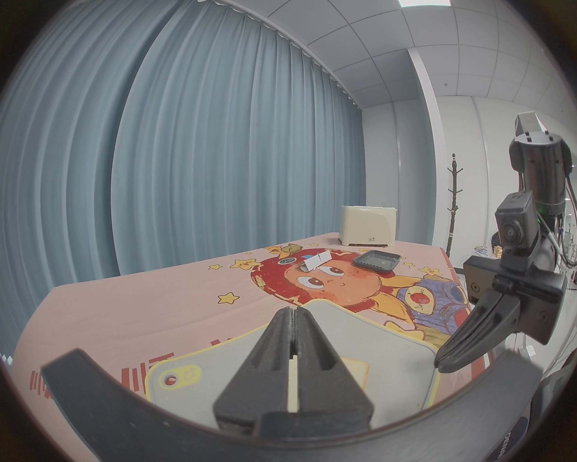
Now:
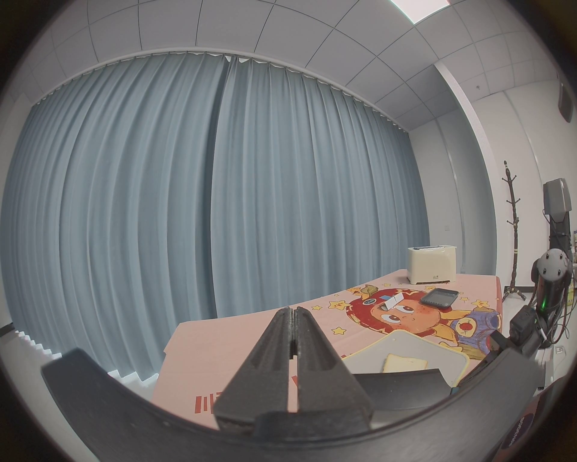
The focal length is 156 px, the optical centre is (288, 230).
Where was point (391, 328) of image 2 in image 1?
[309, 296]
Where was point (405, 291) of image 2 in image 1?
[334, 252]
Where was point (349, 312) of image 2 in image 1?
[255, 273]
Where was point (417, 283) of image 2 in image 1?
[350, 244]
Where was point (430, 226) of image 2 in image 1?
[367, 201]
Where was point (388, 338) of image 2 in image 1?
hidden
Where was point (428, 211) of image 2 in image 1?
[367, 188]
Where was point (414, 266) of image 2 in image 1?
[347, 226]
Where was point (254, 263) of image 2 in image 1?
[164, 219]
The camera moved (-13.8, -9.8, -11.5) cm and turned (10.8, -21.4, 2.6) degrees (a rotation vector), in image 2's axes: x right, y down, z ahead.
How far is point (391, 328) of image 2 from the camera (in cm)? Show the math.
In image 1: (309, 296)
Lens distortion: too large to triangulate
Depth ~ 32.0 cm
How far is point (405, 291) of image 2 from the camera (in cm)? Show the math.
In image 1: (334, 252)
Lens distortion: too large to triangulate
Depth ~ 52.4 cm
